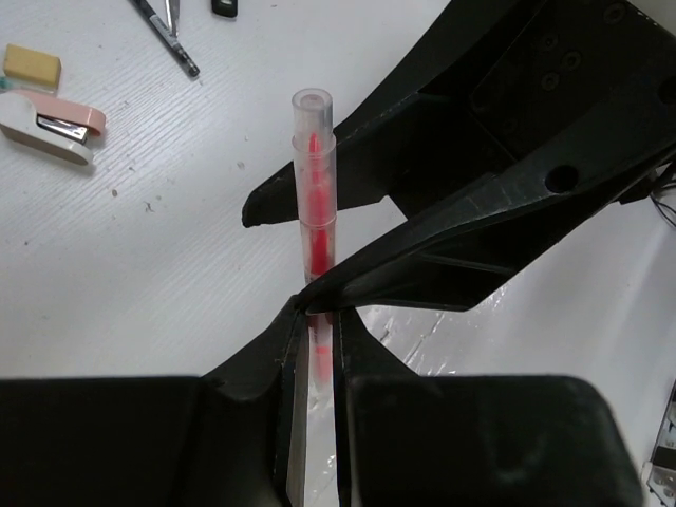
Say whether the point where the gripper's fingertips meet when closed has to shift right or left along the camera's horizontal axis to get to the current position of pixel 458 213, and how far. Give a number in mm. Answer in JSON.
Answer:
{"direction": "right", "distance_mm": 39}

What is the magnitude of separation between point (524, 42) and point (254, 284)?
28.6 centimetres

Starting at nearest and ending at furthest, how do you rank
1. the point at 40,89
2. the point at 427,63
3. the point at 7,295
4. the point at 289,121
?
the point at 427,63, the point at 7,295, the point at 40,89, the point at 289,121

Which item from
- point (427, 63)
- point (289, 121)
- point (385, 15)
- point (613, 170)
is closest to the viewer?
point (613, 170)

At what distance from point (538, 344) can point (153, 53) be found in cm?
52.6

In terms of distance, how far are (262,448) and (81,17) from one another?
413mm

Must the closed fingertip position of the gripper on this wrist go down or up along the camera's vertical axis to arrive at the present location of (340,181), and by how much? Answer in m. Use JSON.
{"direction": "up", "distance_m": 0.043}

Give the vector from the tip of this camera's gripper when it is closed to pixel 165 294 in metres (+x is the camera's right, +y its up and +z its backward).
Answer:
(-0.137, -0.012, -0.185)

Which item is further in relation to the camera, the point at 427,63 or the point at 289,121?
the point at 289,121

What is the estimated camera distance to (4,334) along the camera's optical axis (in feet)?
0.932

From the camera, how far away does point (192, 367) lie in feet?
1.101

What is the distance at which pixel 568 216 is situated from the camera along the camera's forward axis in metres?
0.128

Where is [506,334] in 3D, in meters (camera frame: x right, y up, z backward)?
(0.199, -0.090, -0.494)

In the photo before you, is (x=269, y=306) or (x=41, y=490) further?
(x=269, y=306)

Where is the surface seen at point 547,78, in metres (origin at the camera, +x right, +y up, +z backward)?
(0.067, 0.059, -0.133)

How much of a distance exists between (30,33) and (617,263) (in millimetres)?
746

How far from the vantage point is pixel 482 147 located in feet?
0.503

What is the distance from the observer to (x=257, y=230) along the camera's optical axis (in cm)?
37.7

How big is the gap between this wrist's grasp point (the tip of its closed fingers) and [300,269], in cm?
24.3

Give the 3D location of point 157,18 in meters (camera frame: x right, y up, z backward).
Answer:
(-0.160, 0.210, -0.357)

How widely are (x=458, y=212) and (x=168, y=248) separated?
286mm

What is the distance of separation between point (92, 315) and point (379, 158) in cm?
27.1

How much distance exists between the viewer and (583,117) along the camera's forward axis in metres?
0.111

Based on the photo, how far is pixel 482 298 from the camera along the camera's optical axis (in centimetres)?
15.7

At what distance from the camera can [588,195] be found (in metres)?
0.122

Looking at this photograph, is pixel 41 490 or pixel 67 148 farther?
pixel 67 148

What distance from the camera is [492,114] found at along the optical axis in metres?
0.148
